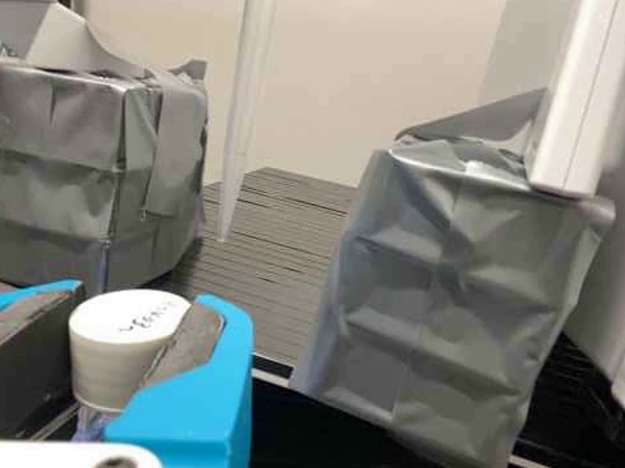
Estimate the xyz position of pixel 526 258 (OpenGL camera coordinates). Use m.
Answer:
(0.074, -0.009, -0.201)

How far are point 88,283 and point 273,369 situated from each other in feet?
0.340

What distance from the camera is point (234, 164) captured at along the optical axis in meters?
0.226

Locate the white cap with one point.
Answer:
(129, 327)

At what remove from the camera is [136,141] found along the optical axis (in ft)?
0.919

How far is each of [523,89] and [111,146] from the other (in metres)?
0.258

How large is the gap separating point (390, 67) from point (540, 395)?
553 millimetres

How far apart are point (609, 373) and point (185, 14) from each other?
0.751 meters

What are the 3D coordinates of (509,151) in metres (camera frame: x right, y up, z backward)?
(0.097, 0.040, -0.287)

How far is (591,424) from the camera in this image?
0.266m

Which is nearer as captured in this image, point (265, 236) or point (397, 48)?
point (265, 236)

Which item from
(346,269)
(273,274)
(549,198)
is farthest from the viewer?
(273,274)

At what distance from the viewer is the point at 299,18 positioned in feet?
2.521

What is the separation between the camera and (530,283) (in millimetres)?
203

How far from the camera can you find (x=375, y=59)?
75.1 cm

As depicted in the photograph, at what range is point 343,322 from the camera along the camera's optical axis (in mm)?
229

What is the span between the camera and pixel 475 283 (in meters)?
0.209

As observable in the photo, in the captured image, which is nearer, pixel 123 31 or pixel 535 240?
pixel 535 240
